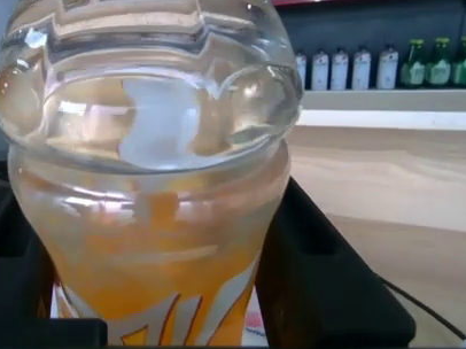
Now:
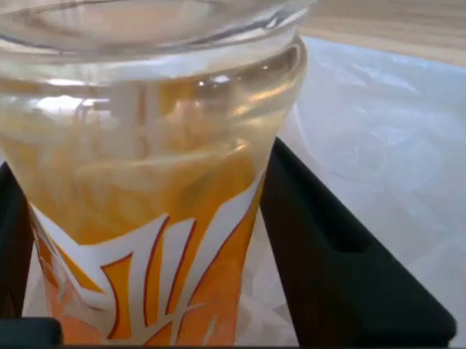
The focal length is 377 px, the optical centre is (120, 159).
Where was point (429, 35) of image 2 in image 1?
[291, 150]
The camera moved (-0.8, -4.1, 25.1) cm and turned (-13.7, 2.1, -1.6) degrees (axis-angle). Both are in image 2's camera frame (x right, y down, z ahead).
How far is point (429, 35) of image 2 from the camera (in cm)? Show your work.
Same point in image 1: (291, 150)
Lens distortion: too large to triangulate
Estimated depth ~ 29.0 cm
